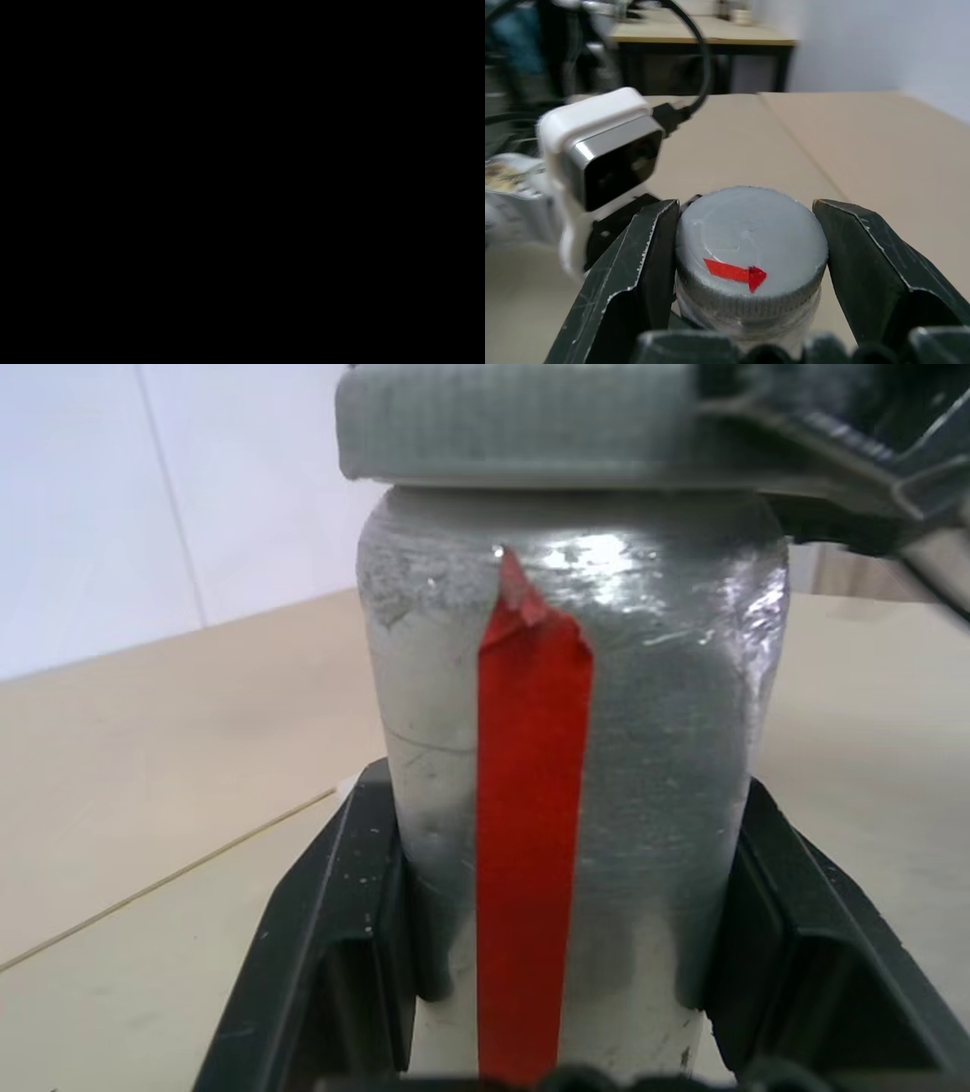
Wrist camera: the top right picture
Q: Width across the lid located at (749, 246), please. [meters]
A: 0.043 m
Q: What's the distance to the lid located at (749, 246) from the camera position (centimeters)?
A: 8.3 cm
